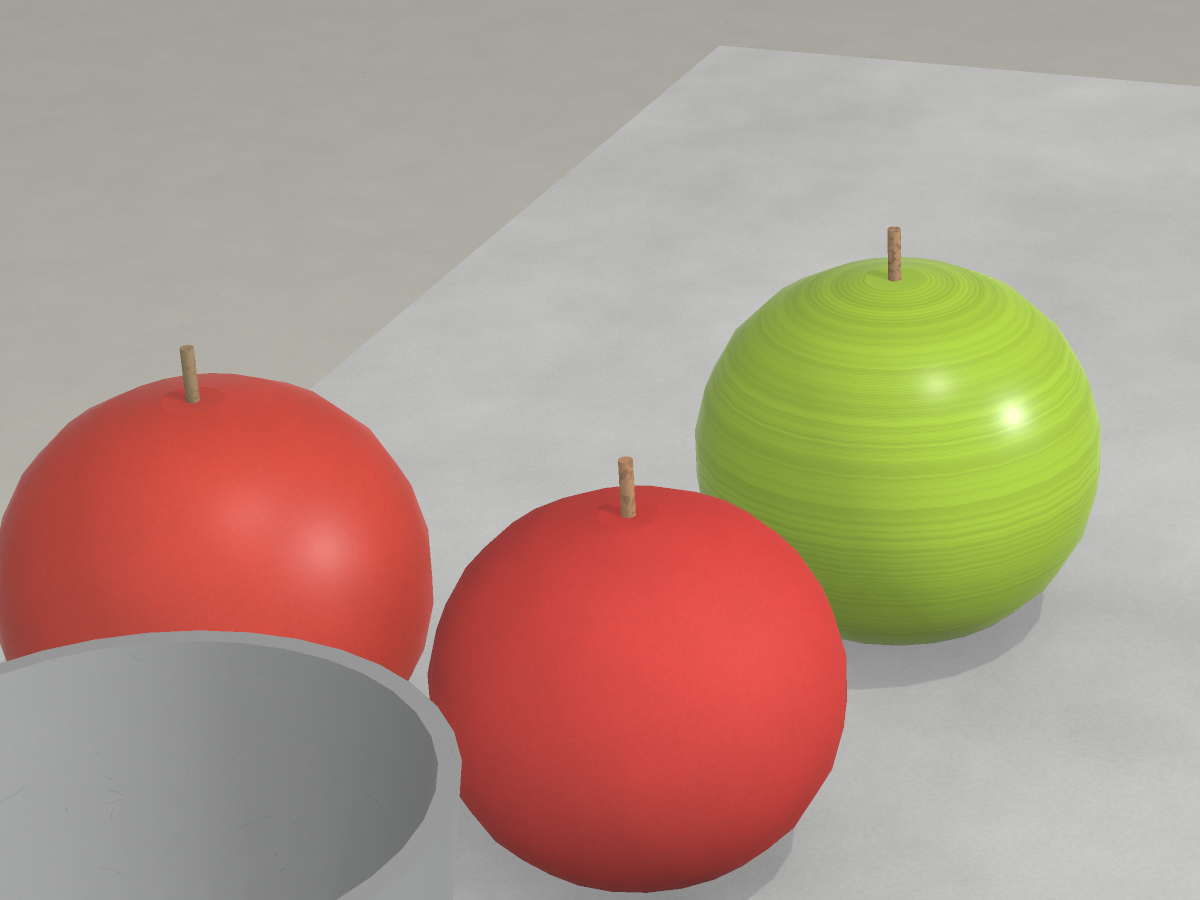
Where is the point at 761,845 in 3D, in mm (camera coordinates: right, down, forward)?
(27, 66, 521)

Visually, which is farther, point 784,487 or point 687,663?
point 784,487

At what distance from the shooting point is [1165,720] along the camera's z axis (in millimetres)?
579

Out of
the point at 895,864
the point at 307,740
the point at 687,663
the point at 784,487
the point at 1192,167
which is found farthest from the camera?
the point at 1192,167

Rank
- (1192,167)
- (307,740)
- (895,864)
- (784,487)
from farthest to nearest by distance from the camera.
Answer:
(1192,167)
(784,487)
(895,864)
(307,740)

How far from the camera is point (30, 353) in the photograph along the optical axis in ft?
9.837

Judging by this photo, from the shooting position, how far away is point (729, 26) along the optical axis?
149.50 inches

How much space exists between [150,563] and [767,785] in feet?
0.367

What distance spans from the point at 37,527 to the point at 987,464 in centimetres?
17.1

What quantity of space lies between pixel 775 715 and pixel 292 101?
10.427 feet

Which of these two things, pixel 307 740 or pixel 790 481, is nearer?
pixel 307 740

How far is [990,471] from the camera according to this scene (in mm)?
570

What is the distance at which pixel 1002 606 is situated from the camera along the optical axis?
0.589 metres

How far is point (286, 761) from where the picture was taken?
16.77 inches

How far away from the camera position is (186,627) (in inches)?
20.87

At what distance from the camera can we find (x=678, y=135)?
880 mm

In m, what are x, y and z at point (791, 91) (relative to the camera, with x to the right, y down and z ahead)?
(0.056, -0.105, 0.909)

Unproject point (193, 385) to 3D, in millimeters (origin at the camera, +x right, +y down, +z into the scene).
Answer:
(-72, -11, 551)

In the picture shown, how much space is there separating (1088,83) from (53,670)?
1.783ft

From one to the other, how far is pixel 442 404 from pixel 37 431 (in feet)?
7.100

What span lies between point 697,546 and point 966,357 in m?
0.085

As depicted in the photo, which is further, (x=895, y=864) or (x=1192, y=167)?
(x=1192, y=167)

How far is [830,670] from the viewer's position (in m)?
0.520
